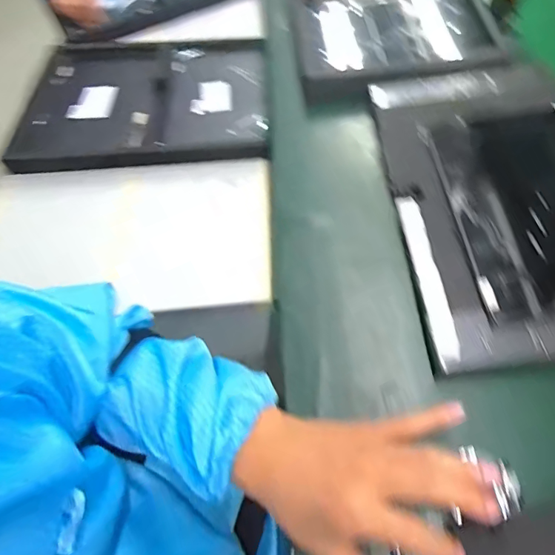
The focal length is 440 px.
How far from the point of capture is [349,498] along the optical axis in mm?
333

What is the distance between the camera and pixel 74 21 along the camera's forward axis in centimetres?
84.0

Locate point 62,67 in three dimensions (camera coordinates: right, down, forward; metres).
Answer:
(-0.379, -0.386, 0.827)

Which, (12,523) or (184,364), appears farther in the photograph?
(184,364)

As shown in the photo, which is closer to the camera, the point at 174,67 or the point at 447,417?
the point at 447,417

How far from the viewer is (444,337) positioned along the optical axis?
1.333ft

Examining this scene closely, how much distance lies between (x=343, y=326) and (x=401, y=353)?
63 mm

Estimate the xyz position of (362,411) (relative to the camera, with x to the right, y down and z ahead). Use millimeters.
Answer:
(81, 118, 416)

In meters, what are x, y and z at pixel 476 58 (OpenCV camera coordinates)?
(0.274, -0.301, 0.535)

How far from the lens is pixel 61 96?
792 millimetres

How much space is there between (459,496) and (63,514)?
0.240 m

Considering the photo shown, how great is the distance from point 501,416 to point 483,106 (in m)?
0.368

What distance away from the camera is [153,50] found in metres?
0.816

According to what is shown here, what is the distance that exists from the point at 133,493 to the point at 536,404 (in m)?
0.355

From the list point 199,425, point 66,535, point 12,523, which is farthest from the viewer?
point 199,425

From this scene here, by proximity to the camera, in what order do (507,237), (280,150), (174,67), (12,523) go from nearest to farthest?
(12,523)
(507,237)
(280,150)
(174,67)

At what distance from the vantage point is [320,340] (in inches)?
17.94

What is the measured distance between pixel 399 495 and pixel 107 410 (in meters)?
0.238

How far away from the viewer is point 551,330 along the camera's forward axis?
0.386 meters

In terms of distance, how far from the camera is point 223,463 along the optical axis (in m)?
0.367

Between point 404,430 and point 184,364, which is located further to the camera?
point 184,364

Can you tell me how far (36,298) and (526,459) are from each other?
42.0cm

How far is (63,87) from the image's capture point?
810 millimetres
